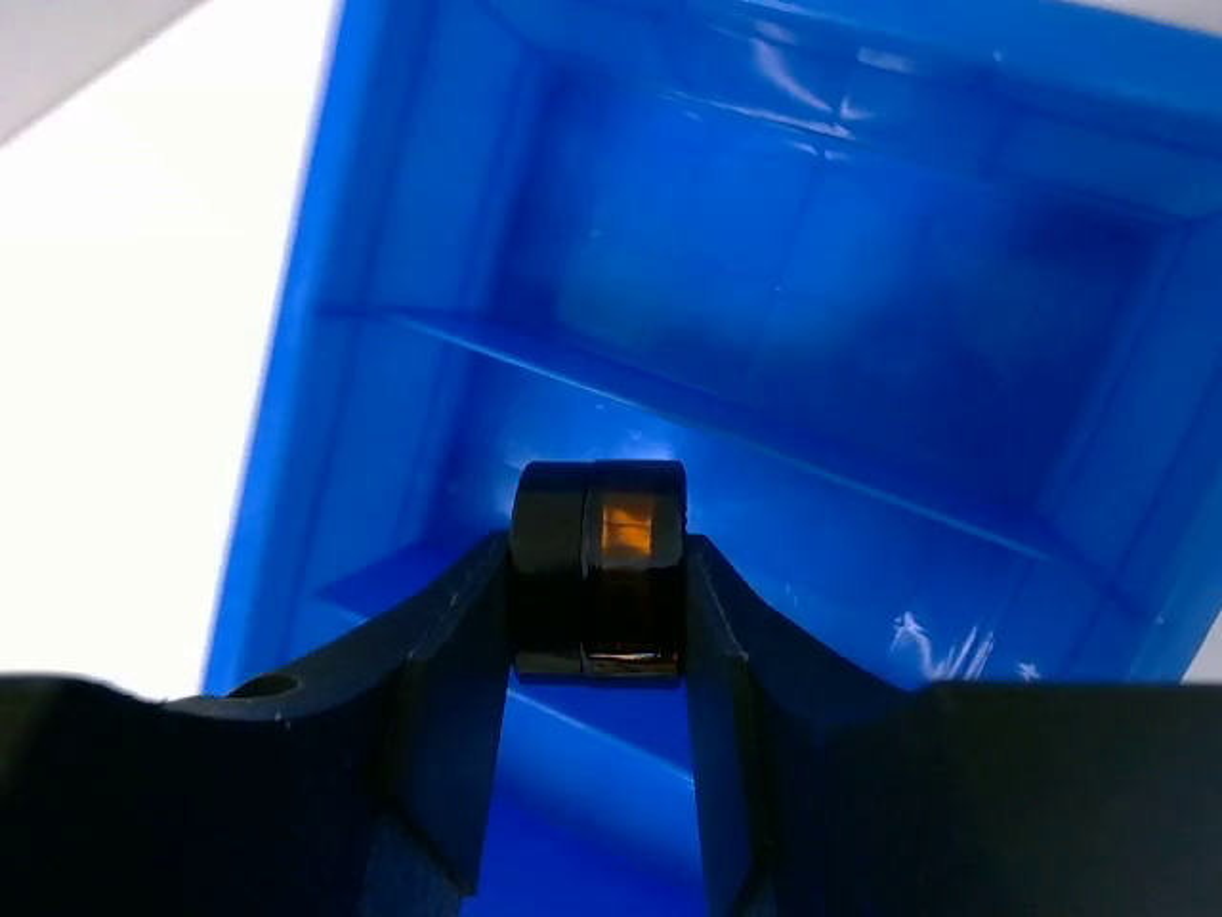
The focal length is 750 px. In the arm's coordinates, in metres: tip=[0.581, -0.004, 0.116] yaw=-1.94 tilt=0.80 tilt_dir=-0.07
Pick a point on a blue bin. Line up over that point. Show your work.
Blue bin: at (867, 258)
Where the gripper would land: (598, 549)
Gap right in the image ≈ 0.050 m
Gap up in the image ≈ 0.065 m
Image right, in the arm's axes = (cos(yaw), sin(yaw)) = (cos(-1.94), sin(-1.94)) = (-0.361, -0.933)
Image up, in the arm's axes = (-sin(yaw), cos(yaw)) = (0.933, -0.361)
Move = gap right * image right + gap up * image up = 0.050 * (-0.361, -0.933) + 0.065 * (0.933, -0.361) = (0.043, -0.070) m
Goal = tip + move = (0.581, -0.004) + (0.043, -0.070) = (0.624, -0.074) m
Distance to move = sqrt(0.043^2 + (-0.070)^2) = 0.082 m
Lined up before the move (within 0.02 m)? 0.082 >= 0.02, so no
